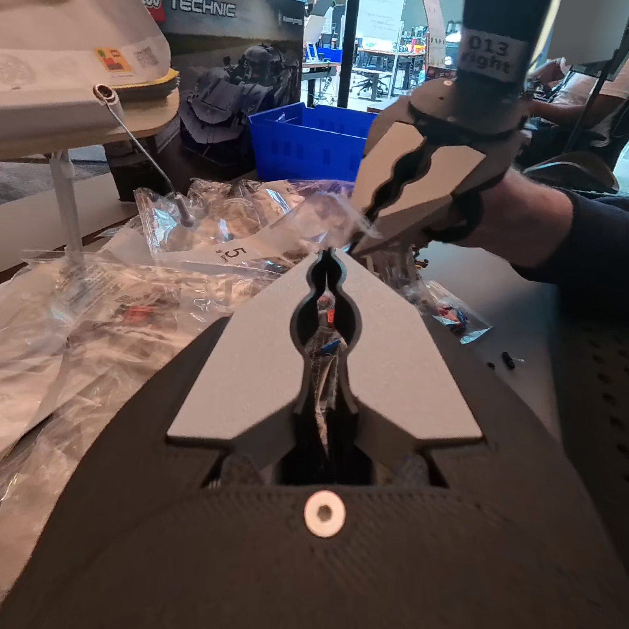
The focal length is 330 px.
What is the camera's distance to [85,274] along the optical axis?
0.297 metres

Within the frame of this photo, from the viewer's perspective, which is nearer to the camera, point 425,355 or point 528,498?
point 528,498

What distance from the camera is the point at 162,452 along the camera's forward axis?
0.214 feet

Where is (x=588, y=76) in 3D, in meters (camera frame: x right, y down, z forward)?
(1.254, -1.089, 1.340)

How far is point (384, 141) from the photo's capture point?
0.192 metres

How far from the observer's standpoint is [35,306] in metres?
0.259

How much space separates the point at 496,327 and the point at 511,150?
193 mm

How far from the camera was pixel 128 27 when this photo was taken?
21.3 cm

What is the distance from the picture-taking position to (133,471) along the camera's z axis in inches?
2.46

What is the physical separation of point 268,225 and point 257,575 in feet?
1.106

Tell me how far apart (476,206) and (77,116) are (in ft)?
0.824

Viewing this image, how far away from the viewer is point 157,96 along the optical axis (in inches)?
9.35

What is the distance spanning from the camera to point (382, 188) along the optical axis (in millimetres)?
178

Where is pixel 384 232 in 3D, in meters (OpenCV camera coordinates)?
(0.038, -0.045, 0.169)

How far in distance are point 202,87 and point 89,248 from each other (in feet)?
0.890

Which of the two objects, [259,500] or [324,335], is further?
[324,335]

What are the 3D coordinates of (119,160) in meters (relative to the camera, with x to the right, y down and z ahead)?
(-0.259, -0.210, 0.432)

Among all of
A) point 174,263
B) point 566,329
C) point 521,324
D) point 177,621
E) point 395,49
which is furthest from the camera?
point 395,49

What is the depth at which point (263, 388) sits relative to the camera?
7.6 cm

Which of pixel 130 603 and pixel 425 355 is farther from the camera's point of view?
pixel 425 355

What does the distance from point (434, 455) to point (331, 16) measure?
6.157 m

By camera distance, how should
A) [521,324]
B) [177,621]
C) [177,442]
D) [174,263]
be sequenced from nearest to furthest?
1. [177,621]
2. [177,442]
3. [174,263]
4. [521,324]

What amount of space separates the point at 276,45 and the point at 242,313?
63.9 cm
